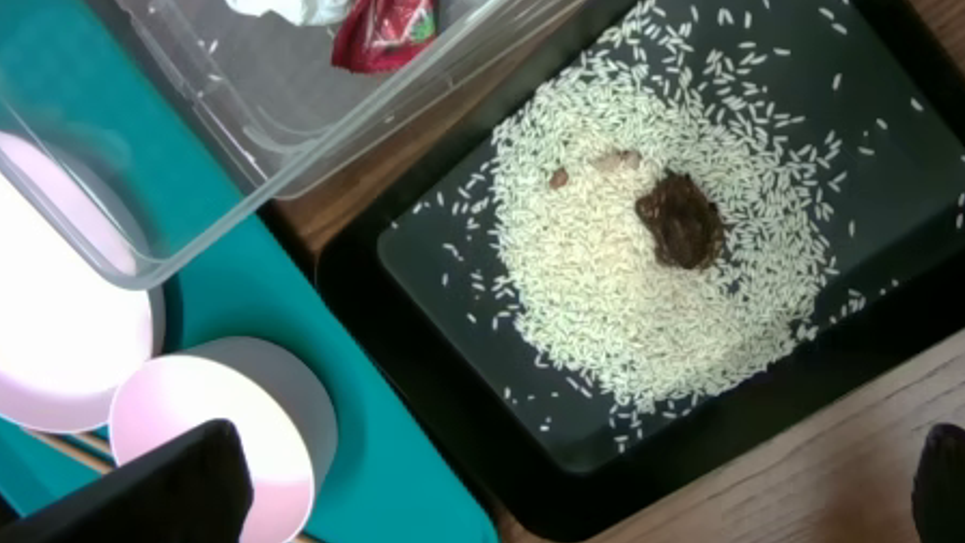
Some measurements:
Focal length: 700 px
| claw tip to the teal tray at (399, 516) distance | 36.0 cm |
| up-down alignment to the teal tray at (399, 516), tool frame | 26.3 cm down |
